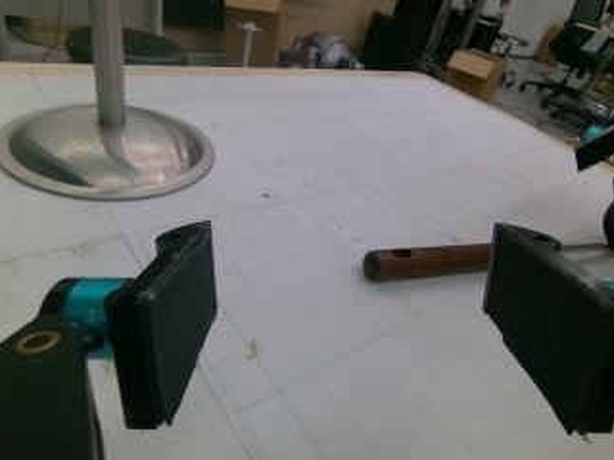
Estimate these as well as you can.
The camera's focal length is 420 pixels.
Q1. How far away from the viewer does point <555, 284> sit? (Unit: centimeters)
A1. 7.7 centimeters

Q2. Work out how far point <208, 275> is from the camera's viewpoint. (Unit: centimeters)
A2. 9.9 centimeters

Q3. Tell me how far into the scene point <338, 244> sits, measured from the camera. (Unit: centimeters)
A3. 28.2 centimeters

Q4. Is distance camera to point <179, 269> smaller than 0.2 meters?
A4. yes

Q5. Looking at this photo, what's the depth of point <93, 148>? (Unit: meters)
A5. 0.290 meters

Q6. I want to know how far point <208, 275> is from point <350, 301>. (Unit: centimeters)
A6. 15.1 centimeters

